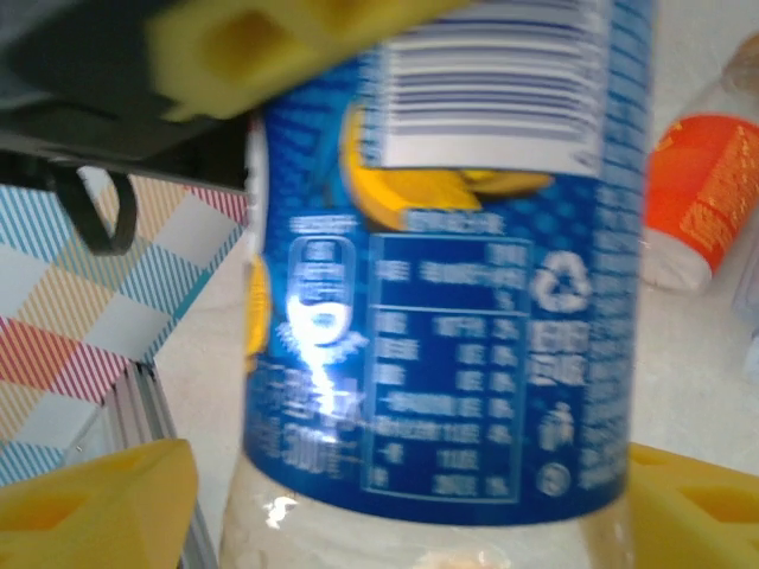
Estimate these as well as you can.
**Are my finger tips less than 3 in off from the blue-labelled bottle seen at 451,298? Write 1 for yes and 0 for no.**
1

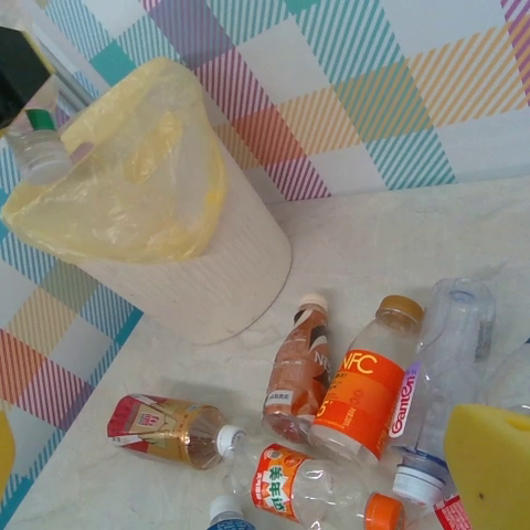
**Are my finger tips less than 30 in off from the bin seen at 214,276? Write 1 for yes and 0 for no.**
1

